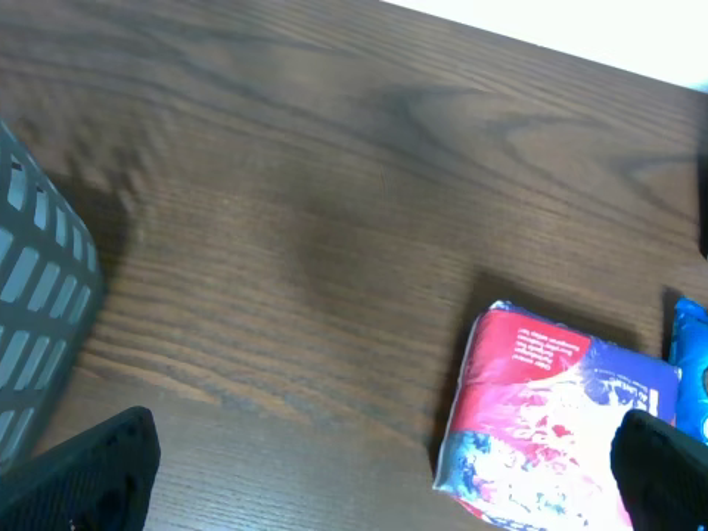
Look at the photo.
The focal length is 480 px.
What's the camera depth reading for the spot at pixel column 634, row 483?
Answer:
About 8.5 centimetres.
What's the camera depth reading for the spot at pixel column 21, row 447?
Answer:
About 28.9 centimetres.
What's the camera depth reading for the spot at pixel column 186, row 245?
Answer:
About 34.2 centimetres.
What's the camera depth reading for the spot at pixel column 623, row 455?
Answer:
About 9.0 centimetres.
